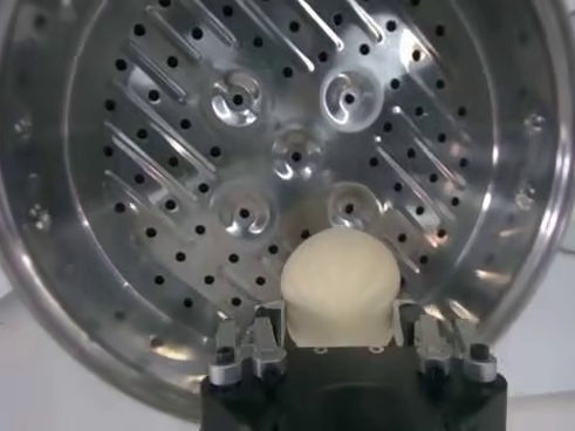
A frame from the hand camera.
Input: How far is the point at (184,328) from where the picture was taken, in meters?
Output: Approximately 0.271 m.
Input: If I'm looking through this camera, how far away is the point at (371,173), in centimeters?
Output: Approximately 26.9 cm.
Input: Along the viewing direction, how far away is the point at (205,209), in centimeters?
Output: Approximately 27.0 cm.
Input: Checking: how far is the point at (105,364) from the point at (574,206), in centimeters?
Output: Approximately 27.0 cm.
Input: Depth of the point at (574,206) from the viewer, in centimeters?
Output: Approximately 20.4 cm.
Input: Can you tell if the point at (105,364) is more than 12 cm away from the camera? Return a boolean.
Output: True
